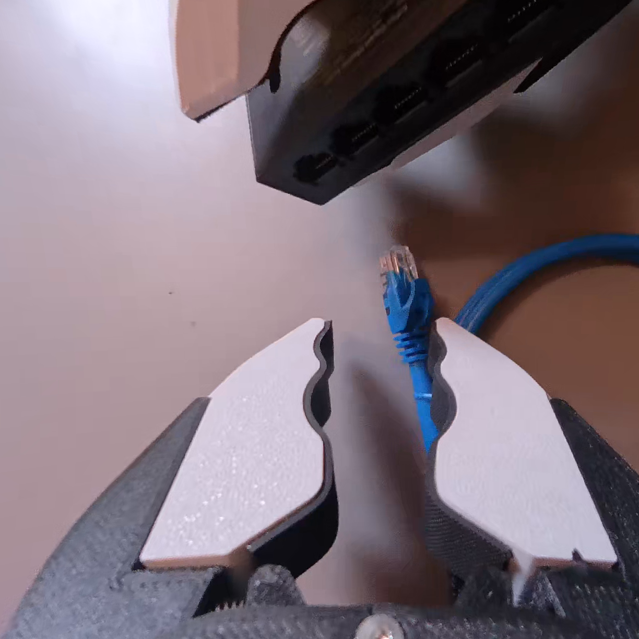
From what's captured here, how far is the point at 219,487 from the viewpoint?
74mm

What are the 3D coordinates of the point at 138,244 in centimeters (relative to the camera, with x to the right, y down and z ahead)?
(-6.6, -2.7, 17.7)

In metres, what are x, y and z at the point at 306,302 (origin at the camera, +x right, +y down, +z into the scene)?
(-0.003, -0.005, 0.161)

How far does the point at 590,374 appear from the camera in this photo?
137 millimetres

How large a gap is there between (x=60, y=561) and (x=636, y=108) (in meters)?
0.204

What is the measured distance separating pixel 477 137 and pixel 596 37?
56 mm

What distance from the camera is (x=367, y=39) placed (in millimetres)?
89

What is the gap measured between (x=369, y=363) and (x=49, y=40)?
0.176 metres

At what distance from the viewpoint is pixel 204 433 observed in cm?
8.7

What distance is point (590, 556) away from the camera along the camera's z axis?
54 mm

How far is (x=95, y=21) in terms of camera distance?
18.9 cm

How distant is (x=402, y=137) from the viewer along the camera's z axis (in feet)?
0.341

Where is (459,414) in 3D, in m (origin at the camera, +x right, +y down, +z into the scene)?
(0.030, 0.021, 0.084)

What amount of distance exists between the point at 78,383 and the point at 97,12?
0.144 m

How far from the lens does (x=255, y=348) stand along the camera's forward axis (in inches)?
6.43

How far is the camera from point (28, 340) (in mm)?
182
